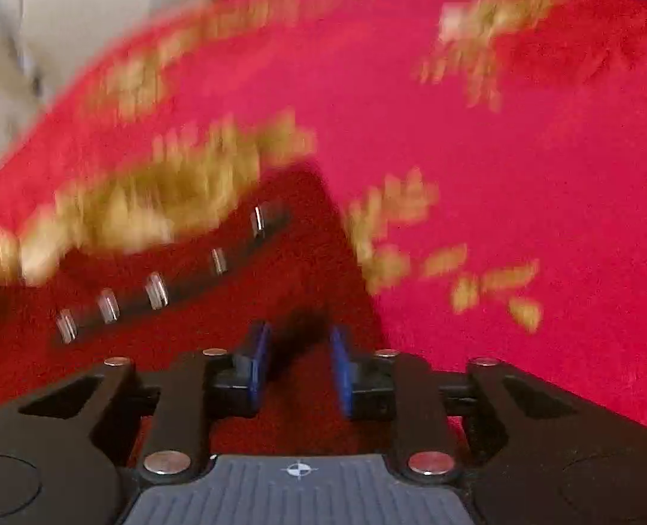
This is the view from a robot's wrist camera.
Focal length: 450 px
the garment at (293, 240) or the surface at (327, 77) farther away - The surface at (327, 77)
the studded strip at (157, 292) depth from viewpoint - 23.2cm
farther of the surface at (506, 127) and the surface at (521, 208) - The surface at (506, 127)
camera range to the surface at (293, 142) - 37.3cm
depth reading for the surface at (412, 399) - 7.9cm
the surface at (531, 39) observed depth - 39.5cm
